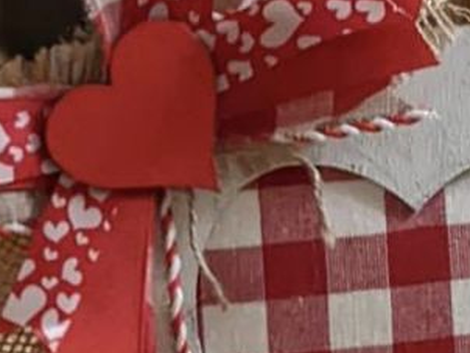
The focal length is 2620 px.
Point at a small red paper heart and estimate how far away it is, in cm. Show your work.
Position in the image: (142, 115)
Endpoints: (78, 181), (206, 50)
Size in the image = sqrt((206 - 78)^2 + (181 - 50)^2) = 183 px
True size ≈ 5.2 cm
Distance from the camera = focal length * true size / size in the image = 2620 * 5.2 / 183 = 74.4 cm
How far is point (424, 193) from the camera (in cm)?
76.7
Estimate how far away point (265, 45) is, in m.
0.741
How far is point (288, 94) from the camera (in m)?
0.743
